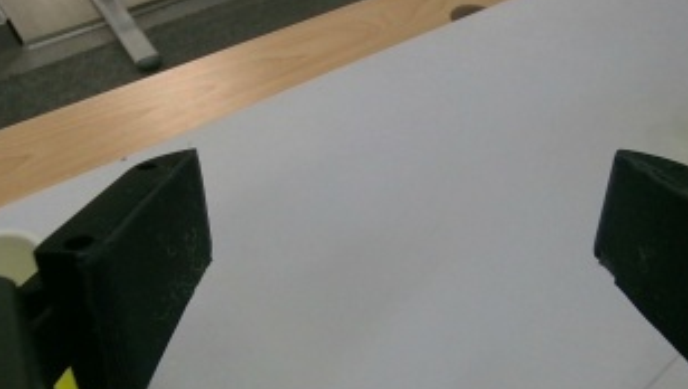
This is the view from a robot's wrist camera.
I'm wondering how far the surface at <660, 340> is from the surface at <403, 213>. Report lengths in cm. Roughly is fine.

Close to 16 centimeters.

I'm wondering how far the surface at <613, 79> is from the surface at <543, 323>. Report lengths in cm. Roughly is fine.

Close to 24 centimeters.

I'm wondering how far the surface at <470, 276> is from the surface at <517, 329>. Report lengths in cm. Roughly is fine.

Close to 4 centimeters.

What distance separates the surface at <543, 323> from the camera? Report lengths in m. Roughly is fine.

It's 0.26 meters away.

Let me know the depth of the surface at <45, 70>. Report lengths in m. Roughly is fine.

About 1.51 meters from the camera.

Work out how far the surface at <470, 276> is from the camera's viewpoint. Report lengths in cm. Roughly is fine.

28 centimeters, roughly.

